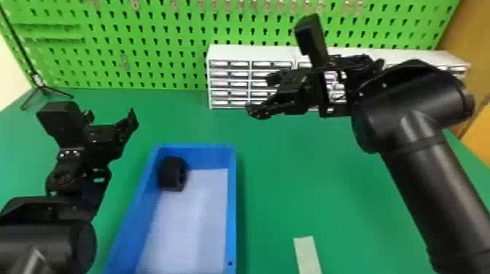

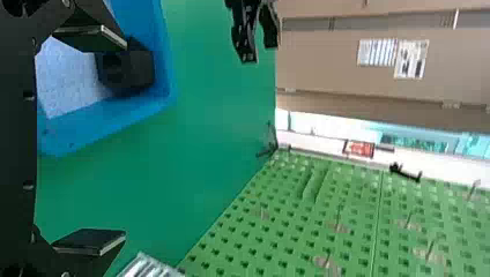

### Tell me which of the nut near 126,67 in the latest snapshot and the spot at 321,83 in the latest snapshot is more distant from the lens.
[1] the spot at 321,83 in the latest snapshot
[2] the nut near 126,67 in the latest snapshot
[1] the spot at 321,83 in the latest snapshot

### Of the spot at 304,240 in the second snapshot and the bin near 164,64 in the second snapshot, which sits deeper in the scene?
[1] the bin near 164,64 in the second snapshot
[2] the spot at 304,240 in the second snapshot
[2] the spot at 304,240 in the second snapshot

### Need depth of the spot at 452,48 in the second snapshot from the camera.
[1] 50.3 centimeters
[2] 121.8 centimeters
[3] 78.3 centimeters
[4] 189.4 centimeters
[4] 189.4 centimeters

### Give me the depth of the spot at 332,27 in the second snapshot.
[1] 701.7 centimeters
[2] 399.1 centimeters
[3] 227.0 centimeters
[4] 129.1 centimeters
[3] 227.0 centimeters

